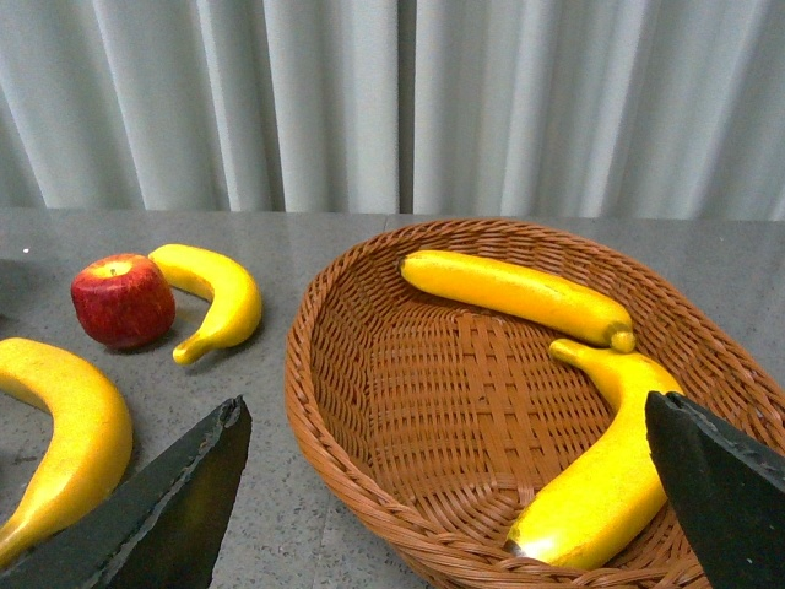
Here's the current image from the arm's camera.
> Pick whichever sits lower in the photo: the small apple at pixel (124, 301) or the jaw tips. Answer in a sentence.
In the photo, the jaw tips appear lower than the small apple at pixel (124, 301).
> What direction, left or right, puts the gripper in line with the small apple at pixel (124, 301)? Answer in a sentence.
I'd say left.
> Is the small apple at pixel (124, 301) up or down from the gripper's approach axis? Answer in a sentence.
Shift down.
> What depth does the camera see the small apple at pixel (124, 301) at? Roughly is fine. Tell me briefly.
Estimated at 35 centimetres.
